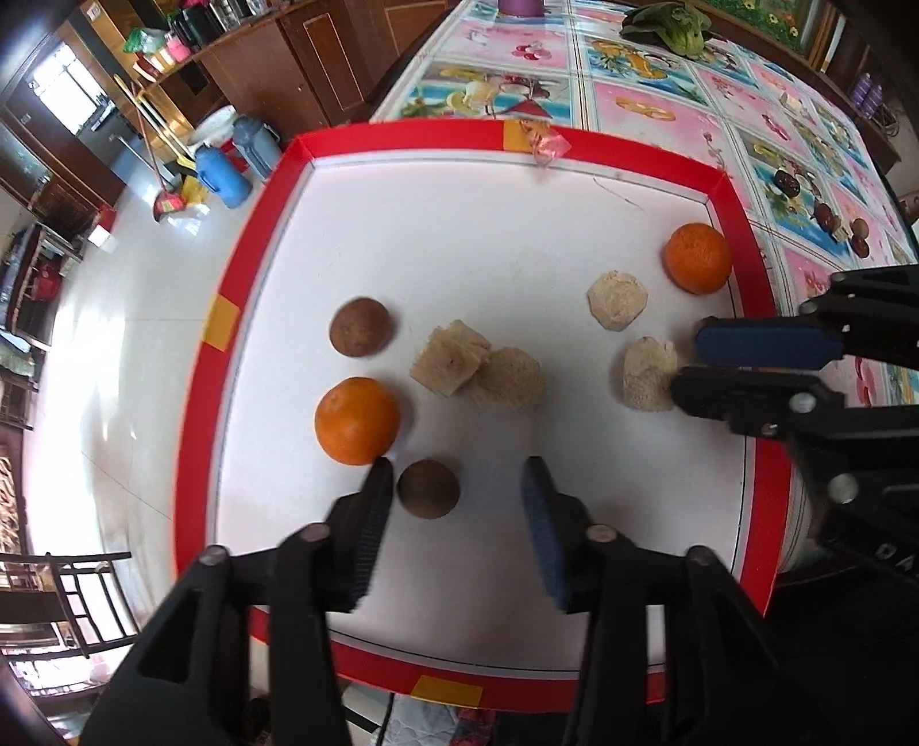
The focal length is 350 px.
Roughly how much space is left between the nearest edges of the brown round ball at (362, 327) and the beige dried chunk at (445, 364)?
2.3 cm.
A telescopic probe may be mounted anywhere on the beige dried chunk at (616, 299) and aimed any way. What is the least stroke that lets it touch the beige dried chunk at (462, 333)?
4.9 cm.
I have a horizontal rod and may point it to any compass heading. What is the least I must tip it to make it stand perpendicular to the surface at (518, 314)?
90°.
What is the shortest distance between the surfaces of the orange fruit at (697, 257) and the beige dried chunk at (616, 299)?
2.0 cm.
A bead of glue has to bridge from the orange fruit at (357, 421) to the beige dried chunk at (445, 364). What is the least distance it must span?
0.9 cm.
